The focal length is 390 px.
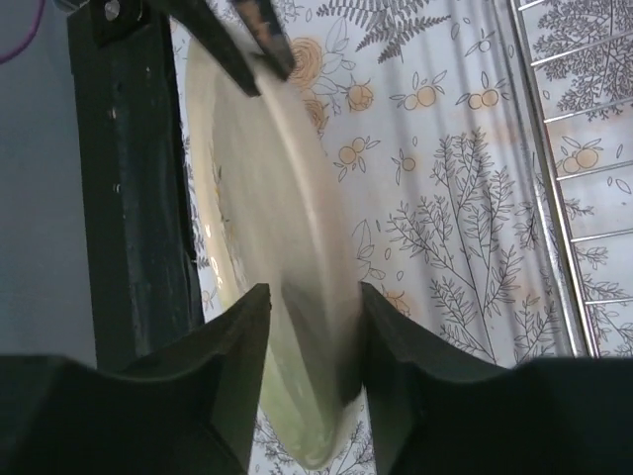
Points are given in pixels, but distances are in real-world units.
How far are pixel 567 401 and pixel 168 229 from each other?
1.085 ft

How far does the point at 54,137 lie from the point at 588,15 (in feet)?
1.522

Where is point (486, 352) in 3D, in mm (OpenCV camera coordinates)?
(96, 63, 219)

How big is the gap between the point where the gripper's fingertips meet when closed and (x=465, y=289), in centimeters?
11.6

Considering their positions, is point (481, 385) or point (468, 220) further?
point (468, 220)

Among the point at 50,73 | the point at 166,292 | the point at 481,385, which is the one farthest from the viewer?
the point at 50,73

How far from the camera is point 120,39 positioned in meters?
0.365

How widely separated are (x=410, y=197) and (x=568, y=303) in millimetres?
103

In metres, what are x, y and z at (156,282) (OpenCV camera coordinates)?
(-0.137, 0.035, 0.332)

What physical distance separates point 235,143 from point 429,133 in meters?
0.121

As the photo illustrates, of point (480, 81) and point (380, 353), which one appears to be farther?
point (480, 81)

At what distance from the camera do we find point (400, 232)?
243mm

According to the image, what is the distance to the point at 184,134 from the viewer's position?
1.052ft

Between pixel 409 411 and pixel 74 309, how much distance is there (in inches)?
15.92

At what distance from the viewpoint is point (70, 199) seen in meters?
0.387

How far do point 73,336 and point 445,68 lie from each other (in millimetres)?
399

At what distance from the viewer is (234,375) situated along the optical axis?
0.085 meters

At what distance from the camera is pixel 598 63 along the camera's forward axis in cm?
20.1

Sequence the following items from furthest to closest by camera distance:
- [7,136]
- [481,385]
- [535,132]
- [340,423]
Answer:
[7,136]
[535,132]
[340,423]
[481,385]

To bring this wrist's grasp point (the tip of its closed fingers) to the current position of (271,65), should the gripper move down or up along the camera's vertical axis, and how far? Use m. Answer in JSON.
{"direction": "up", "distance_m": 0.071}

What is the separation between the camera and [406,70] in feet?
0.804

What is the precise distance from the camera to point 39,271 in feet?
1.330

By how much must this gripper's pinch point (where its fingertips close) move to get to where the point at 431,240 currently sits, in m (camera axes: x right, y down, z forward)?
(0.071, -0.020, 0.085)

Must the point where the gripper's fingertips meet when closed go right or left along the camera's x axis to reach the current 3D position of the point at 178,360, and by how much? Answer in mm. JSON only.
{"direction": "left", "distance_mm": 26}

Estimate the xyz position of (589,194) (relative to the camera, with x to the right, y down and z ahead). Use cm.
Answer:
(14.3, -2.5, 20.1)

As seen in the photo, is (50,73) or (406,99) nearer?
(406,99)

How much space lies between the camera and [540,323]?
20.8 centimetres
